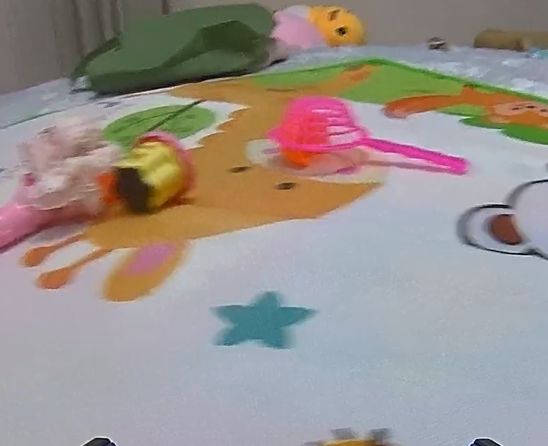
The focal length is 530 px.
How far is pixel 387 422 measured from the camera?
0.555 feet

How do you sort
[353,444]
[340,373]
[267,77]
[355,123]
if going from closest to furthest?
1. [353,444]
2. [340,373]
3. [355,123]
4. [267,77]

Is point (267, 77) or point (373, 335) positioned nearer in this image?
point (373, 335)

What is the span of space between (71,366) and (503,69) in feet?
2.975

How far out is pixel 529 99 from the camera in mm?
620

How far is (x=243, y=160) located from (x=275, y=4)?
1796mm

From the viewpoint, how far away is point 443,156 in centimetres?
39.6

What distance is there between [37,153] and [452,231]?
284 millimetres

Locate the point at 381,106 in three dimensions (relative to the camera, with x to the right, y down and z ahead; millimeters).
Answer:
(127, -143, 619)

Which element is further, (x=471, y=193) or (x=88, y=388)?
(x=471, y=193)

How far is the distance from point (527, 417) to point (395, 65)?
73.6cm

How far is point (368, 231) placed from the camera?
309 mm

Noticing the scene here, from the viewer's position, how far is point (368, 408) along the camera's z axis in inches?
6.96

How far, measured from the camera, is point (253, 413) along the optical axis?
7.06 inches

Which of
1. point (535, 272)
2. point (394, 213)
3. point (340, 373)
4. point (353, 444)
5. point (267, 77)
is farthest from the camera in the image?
point (267, 77)

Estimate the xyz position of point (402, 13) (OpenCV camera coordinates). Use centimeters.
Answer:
(50.9, -87.2, 200.8)

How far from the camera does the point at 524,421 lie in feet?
0.529

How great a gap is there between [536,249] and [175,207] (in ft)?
0.785

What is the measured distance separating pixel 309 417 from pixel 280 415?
10 millimetres

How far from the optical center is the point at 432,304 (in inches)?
9.18

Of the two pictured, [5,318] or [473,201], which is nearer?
[5,318]

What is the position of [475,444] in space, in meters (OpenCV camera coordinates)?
(0.048, 0.051, 0.111)

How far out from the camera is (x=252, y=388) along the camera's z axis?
0.628 feet
